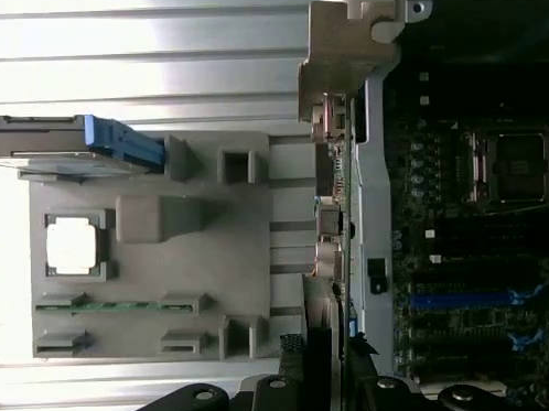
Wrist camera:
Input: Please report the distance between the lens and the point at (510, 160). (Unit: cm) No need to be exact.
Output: 37 cm
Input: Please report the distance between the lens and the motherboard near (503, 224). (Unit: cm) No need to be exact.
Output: 37 cm
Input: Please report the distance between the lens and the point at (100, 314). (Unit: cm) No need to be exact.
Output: 41 cm
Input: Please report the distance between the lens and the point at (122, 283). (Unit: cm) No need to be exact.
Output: 40 cm
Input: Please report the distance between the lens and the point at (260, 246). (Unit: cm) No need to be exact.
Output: 40 cm
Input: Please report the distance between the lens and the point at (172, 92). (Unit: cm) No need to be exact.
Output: 41 cm
